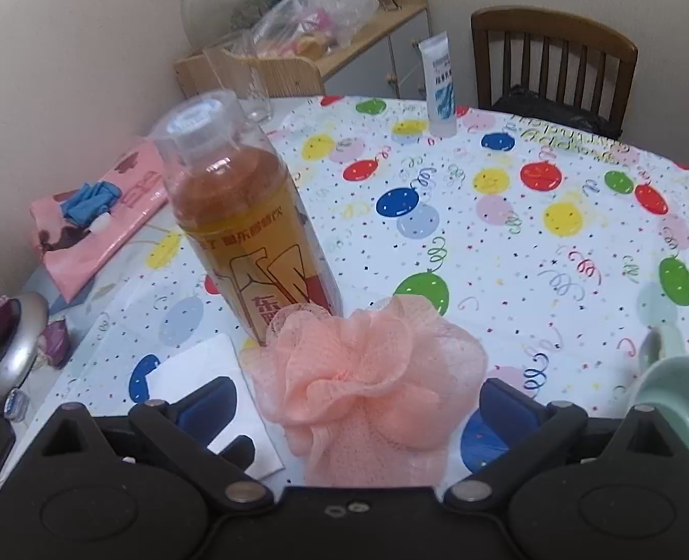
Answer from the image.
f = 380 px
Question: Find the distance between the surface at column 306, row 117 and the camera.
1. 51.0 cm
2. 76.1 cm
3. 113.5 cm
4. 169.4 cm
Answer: 1

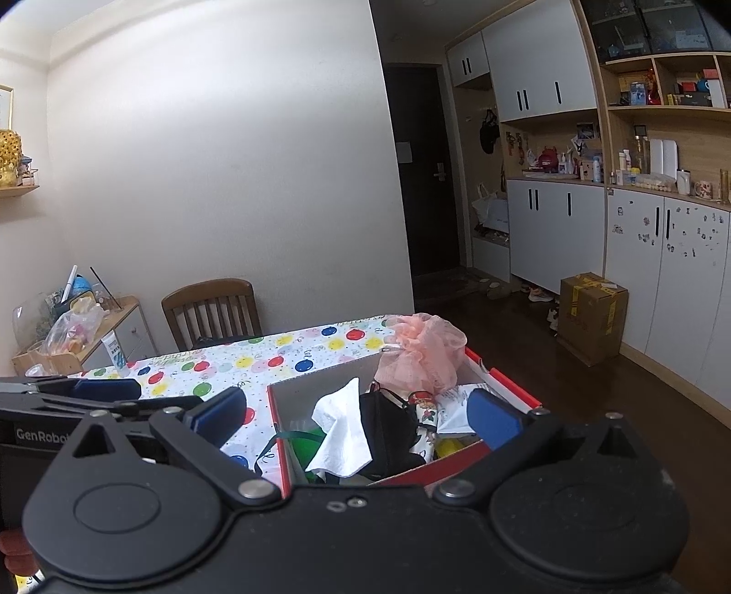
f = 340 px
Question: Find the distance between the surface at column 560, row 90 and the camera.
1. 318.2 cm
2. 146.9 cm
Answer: 2

